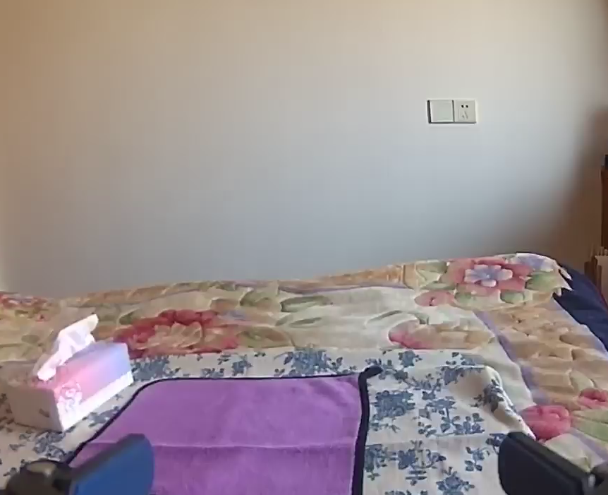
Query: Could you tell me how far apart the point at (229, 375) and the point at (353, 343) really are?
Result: approx 0.215 m
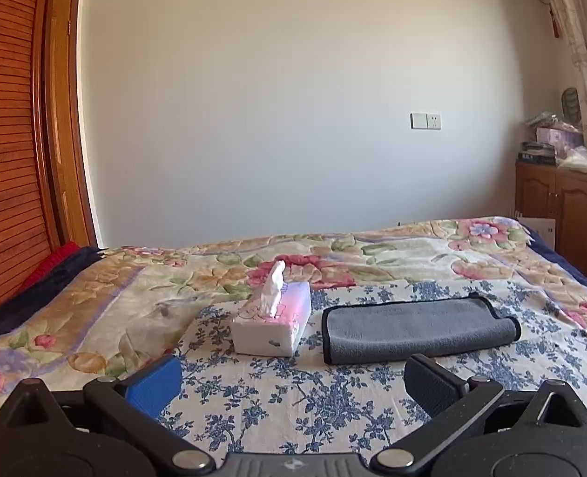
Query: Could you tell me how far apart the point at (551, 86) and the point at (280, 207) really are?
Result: approx 1.863 m
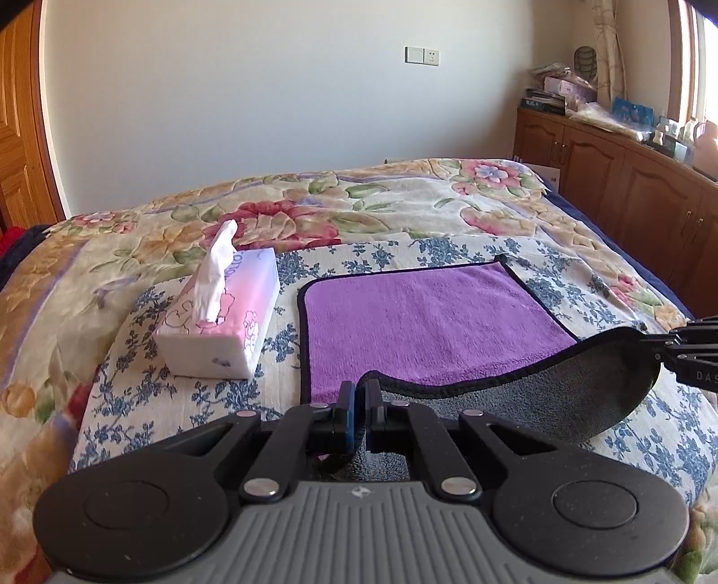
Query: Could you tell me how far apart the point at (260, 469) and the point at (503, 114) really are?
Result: approx 1.931 m
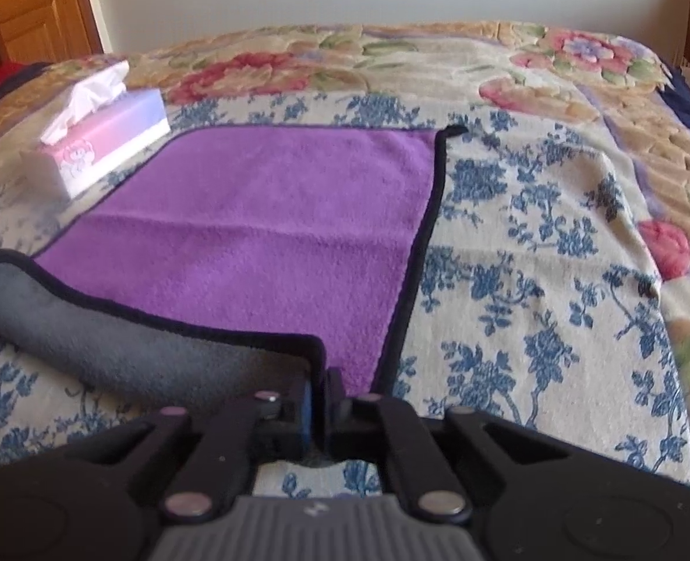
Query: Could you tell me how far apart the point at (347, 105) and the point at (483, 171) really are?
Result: approx 0.186 m
